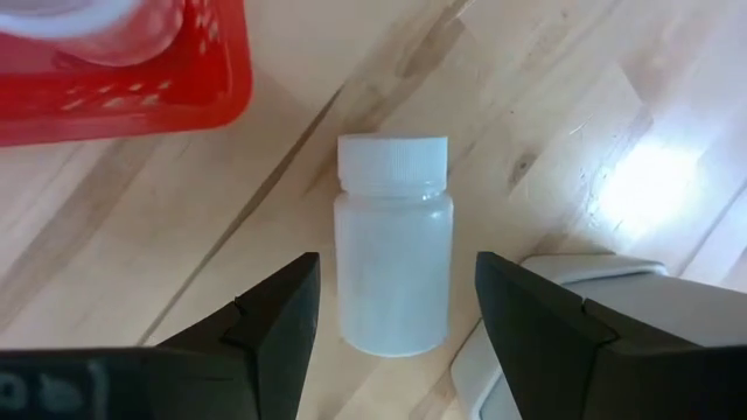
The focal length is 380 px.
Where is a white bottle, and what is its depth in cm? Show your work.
Pixel: (395, 205)
Opposite edges: (393, 138), (393, 356)
Apparent span = 356 - 138 = 218 px
True span ≈ 7.0 cm
Distance from the camera = focal length * true span / apparent span = 380 * 7.0 / 218 = 12.2 cm
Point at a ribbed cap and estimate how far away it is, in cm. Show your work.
Pixel: (392, 163)
Opposite edges: (339, 163), (447, 163)
Apparent span = 447 - 339 = 108 px
True span ≈ 3.4 cm
Distance from the camera = focal length * true span / apparent span = 380 * 3.4 / 108 = 12.0 cm
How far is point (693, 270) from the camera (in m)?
0.229
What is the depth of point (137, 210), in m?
0.122
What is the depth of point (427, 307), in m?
0.123
